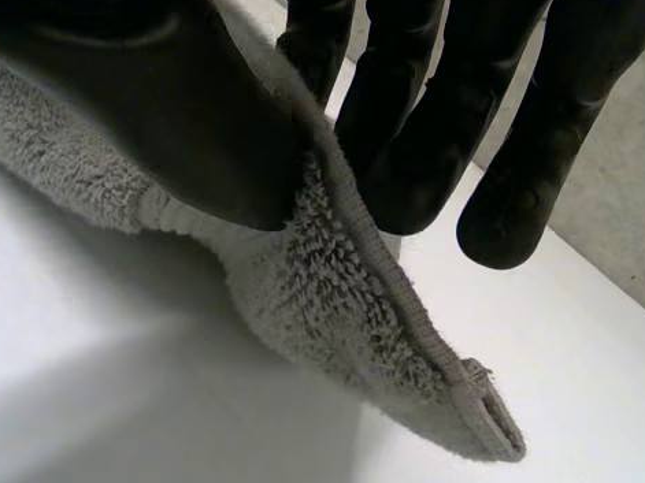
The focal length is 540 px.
Prompt: Need depth of the surface at 325,435 from the camera.
Response: 180 millimetres

Prompt: From the camera, how far is the surface at 623,438?
Response: 309 millimetres

Prompt: How far away from the viewer does the surface at 169,289 sit?
Response: 189 millimetres

Prompt: Which is further off, the surface at 341,433 or the surface at 600,178?
Response: the surface at 600,178

